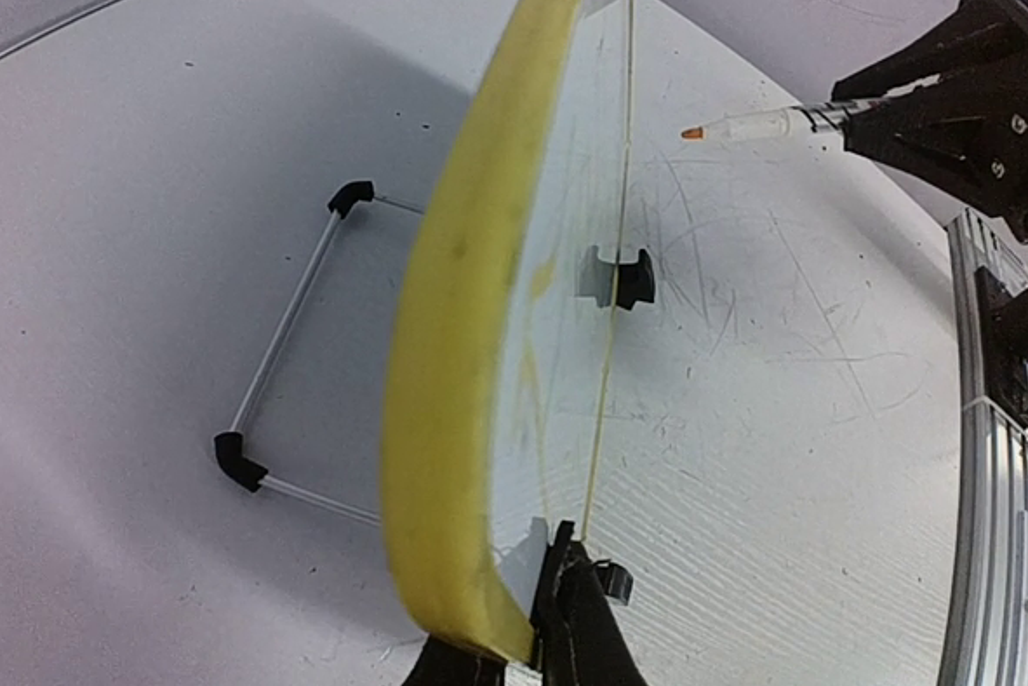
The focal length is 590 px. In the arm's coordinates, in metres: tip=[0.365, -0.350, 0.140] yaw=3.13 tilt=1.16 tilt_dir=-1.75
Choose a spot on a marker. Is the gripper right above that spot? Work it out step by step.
Marker: pixel (792, 121)
Spot straight below the gripper: (401, 617)
Offset right in the image ≈ 0.080 m
Offset up in the image ≈ 0.125 m
Image right, in the arm's axes = (cos(yaw), sin(yaw)) = (cos(3.13), sin(3.13)) = (-1.000, 0.012)
Image up, in the arm's axes = (-sin(yaw), cos(yaw)) = (-0.012, -1.000)
Move = offset right * image right + offset up * image up = 0.080 * (-1.000, 0.012) + 0.125 * (-0.012, -1.000) = (-0.082, -0.124) m
New position = tip + move = (0.365, -0.350) + (-0.082, -0.124) = (0.283, -0.474) m
Length of the move = sqrt((-0.082)^2 + (-0.124)^2) = 0.149 m
Lined up (within 0.02 m)? 0.149 >= 0.02, so no
